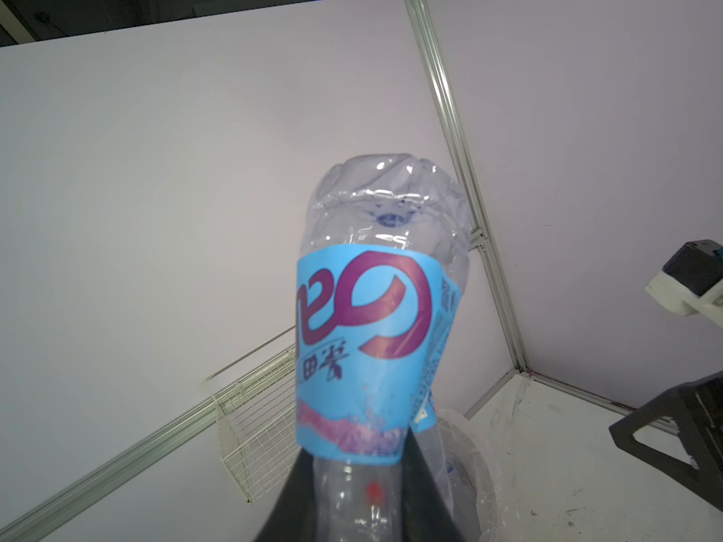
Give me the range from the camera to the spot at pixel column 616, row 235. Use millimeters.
The camera is 570 mm from the spot at pixel column 616, row 235.
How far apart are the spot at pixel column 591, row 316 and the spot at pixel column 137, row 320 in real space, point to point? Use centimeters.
I get 88.8 cm.
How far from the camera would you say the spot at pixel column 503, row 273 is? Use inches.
The depth is 32.7 in.
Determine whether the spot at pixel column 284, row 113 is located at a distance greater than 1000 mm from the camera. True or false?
False.
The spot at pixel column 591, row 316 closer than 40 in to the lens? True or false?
True.
